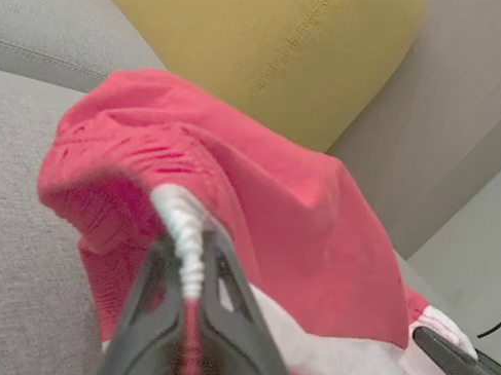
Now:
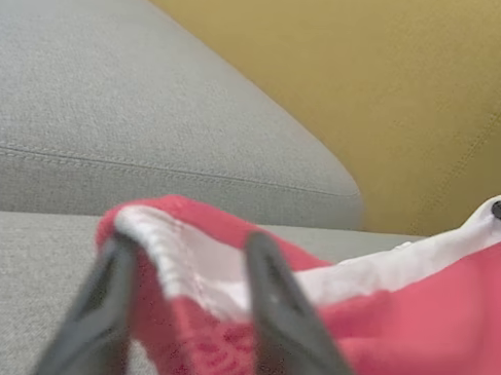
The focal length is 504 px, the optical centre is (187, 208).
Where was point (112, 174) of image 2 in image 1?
out of view
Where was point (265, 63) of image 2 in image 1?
out of view
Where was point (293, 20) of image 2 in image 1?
out of view
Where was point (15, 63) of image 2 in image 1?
out of view
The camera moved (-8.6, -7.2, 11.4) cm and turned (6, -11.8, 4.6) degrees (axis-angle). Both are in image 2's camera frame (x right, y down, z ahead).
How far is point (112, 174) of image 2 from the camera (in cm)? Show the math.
In image 1: out of view, so can't triangulate
Estimated depth ≈ 41.4 cm
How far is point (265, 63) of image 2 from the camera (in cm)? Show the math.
In image 1: out of view, so can't triangulate
Estimated depth ≈ 87.3 cm
